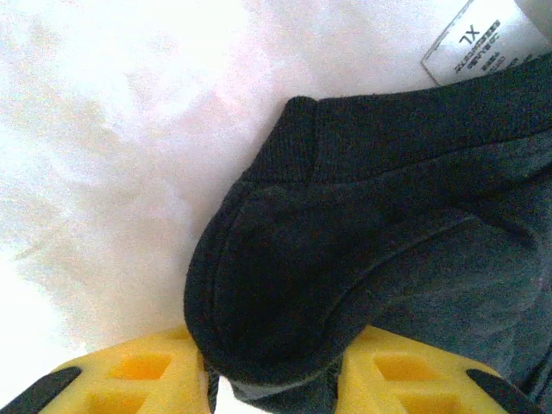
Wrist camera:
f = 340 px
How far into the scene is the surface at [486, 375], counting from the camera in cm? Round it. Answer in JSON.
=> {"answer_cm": 6}
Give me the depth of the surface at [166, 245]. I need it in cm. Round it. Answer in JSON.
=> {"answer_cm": 8}
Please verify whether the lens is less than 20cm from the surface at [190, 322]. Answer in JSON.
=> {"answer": true}
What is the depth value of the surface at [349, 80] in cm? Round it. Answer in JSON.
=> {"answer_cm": 9}
